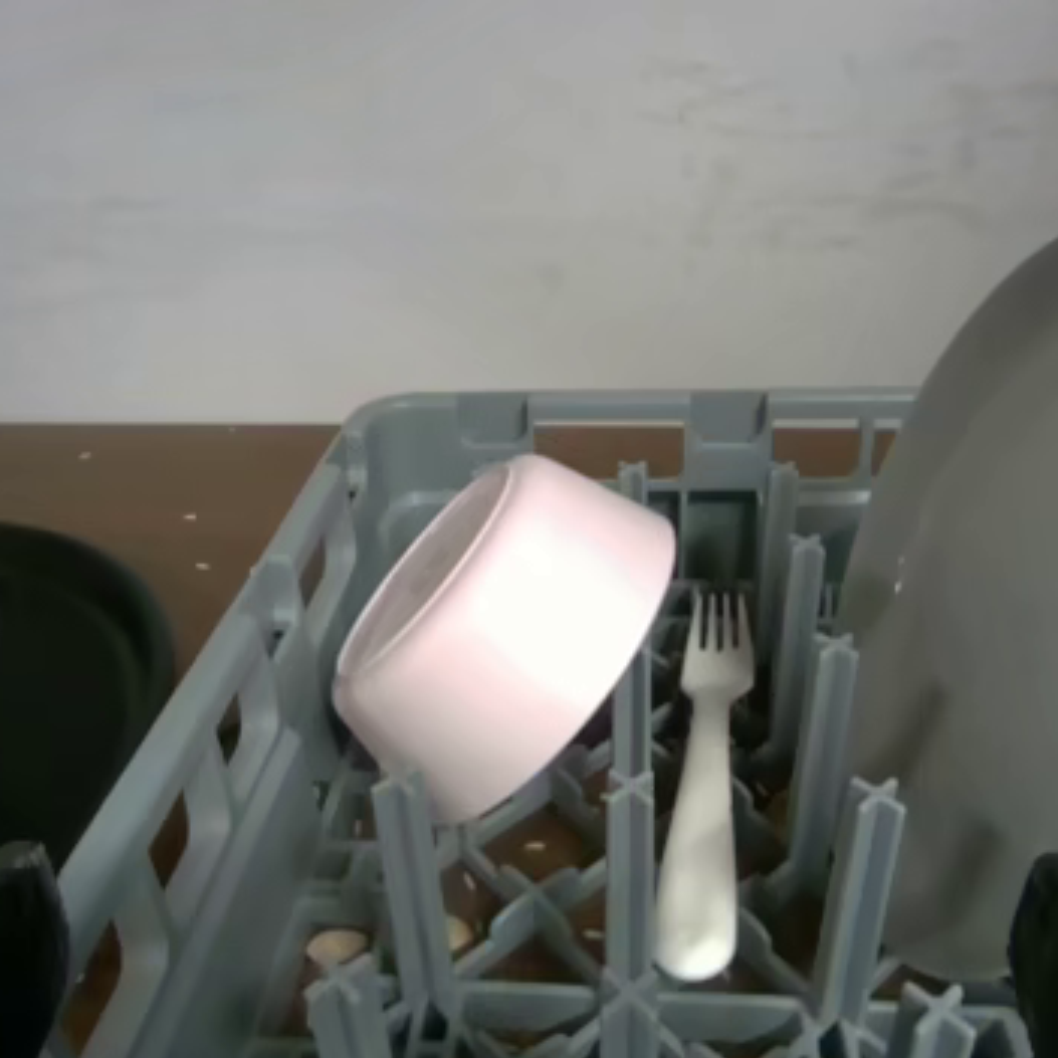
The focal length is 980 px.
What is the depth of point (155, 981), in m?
0.207
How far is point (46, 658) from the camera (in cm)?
42.4
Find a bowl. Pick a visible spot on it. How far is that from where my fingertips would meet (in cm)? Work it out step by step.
Where the fingertips would meet: pixel (523, 900), depth ≈ 9.5 cm
Bowl: pixel (495, 631), depth ≈ 25.3 cm
Forward = object depth − fingertip depth = 25.3 − 9.5 = 15.8 cm
Right of the fingertips ≈ -0.7 cm
Down from the fingertips ≈ -1.1 cm
Straight-line distance = √(forward² + right² + down²) = √(15.8² + (-0.7)² + (-1.1)²) = 15.9 cm
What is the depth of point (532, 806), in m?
0.321
